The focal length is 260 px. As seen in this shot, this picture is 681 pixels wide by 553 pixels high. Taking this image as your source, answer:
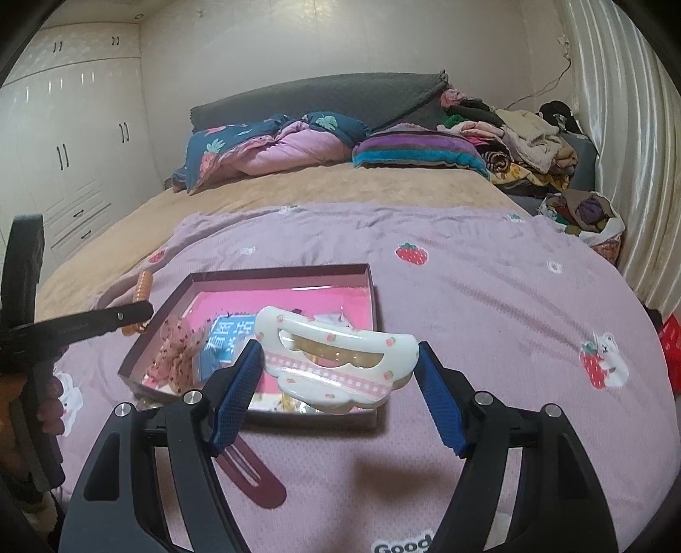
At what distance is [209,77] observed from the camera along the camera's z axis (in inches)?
65.72

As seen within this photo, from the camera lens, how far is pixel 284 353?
11.0cm

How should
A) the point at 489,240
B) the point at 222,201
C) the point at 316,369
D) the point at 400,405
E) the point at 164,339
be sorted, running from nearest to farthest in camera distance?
the point at 316,369
the point at 400,405
the point at 164,339
the point at 489,240
the point at 222,201

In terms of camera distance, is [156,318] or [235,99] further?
[235,99]

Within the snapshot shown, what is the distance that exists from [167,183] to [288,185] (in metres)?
1.907

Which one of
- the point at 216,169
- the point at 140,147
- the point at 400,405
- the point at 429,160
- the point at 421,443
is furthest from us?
the point at 140,147

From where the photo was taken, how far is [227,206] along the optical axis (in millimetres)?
857

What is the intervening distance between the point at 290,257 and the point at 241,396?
394mm

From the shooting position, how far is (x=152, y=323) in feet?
0.994

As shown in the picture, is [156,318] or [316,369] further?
[156,318]

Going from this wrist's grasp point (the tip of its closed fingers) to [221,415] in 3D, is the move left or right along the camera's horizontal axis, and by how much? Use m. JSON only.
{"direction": "left", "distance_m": 0.036}

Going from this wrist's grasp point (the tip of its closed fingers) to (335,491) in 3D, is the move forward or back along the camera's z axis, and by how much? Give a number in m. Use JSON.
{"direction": "forward", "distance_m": 0.031}

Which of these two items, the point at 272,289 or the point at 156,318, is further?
the point at 272,289

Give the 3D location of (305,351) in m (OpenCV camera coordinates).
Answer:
(-0.014, 0.031, 0.111)

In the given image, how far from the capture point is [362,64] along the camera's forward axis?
1.577m

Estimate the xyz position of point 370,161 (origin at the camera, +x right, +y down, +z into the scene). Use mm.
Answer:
(145, -526, 1076)

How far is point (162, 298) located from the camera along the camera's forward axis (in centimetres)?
39.3

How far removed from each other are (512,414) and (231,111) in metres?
2.433

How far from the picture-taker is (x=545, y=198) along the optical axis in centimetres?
114.9

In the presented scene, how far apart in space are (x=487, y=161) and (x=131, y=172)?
3.041m

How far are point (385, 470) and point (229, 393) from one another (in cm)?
17.2

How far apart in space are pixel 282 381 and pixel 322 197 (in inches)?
29.09

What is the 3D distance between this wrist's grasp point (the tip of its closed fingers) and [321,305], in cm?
23.2

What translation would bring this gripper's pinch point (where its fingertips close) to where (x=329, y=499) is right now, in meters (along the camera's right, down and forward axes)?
(-0.008, 0.141, 0.026)

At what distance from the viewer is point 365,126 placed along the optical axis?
4.015ft

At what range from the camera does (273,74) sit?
5.515 ft

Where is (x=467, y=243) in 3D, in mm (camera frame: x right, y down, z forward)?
(246, -68, 451)
